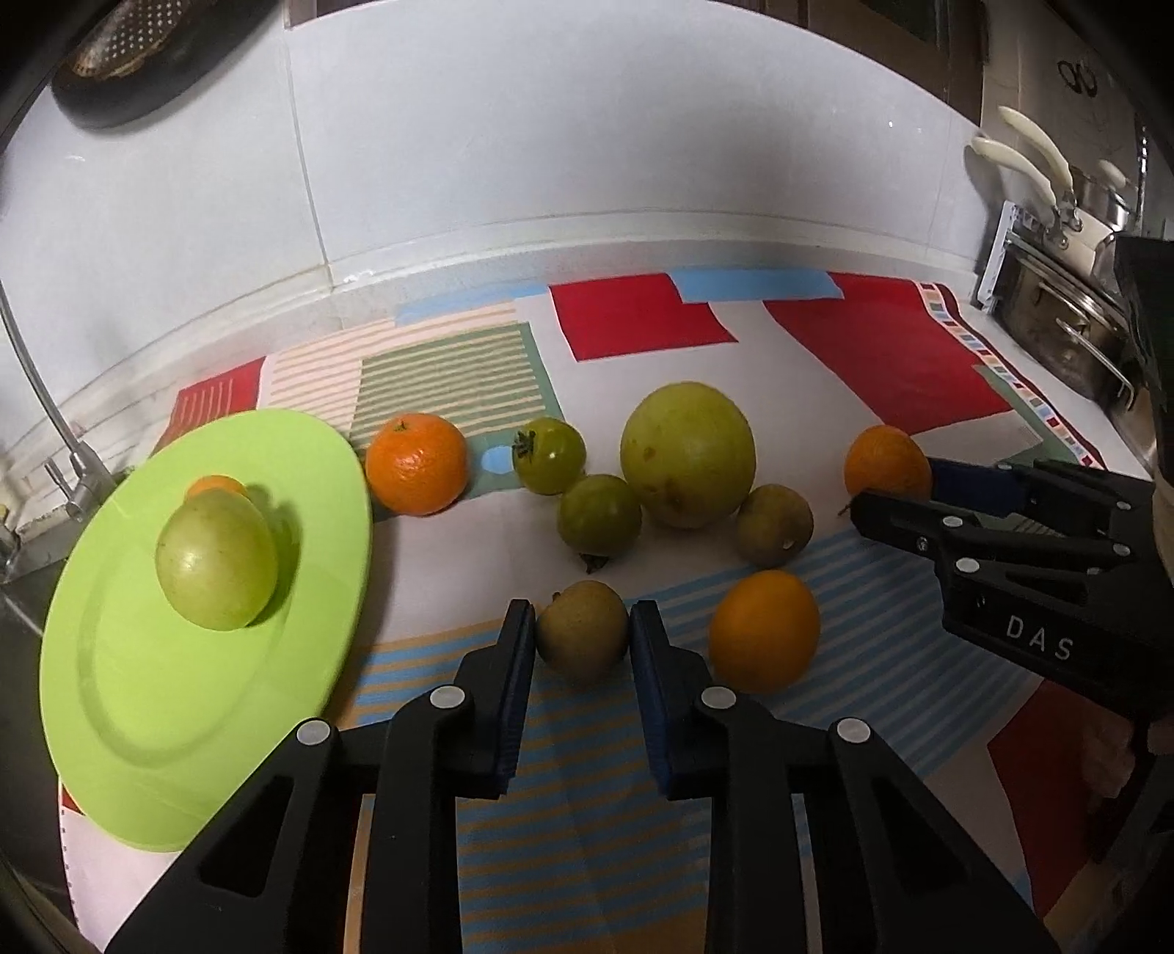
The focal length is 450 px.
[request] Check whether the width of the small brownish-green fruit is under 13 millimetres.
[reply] no
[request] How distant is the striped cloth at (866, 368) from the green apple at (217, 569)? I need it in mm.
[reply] 350 millimetres
